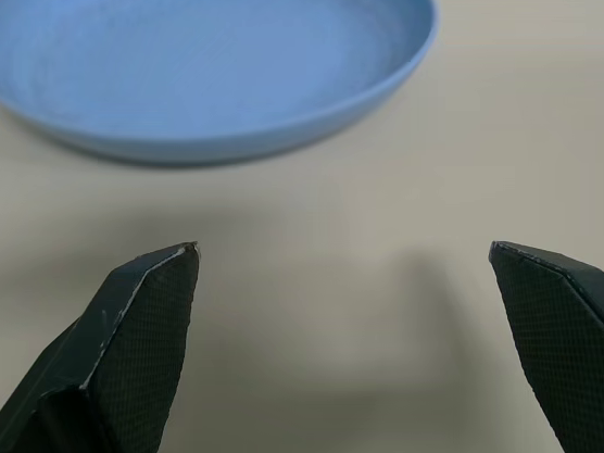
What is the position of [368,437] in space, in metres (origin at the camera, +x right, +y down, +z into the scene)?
(0.015, 0.046, 0.093)

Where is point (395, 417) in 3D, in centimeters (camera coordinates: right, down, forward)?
(2.1, 4.3, 9.5)

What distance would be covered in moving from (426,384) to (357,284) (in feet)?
0.11

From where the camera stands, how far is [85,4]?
21.7cm

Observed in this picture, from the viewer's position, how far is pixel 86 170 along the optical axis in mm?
155

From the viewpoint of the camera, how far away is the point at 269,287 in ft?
0.39

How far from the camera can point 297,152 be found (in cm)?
15.9

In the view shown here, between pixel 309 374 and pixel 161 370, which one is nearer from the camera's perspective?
pixel 161 370

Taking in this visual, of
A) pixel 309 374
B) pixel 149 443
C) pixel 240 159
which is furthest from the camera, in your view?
pixel 240 159

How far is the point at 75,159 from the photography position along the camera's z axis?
0.16 meters

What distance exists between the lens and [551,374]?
7.7cm

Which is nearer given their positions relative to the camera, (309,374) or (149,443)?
(149,443)

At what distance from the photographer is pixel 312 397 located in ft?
0.33

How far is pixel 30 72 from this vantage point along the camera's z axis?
0.18 meters

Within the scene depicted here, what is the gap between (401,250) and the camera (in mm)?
129

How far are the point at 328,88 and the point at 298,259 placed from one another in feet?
0.28

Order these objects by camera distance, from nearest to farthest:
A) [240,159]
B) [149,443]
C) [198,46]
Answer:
[149,443] < [240,159] < [198,46]

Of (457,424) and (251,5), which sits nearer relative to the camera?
(457,424)

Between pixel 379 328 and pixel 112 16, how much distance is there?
8.18 inches

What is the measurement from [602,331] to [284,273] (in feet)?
0.26

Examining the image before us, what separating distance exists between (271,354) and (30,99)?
0.15m

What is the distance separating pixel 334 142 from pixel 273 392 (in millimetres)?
96

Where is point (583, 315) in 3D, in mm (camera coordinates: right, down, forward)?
(45, 14, 68)
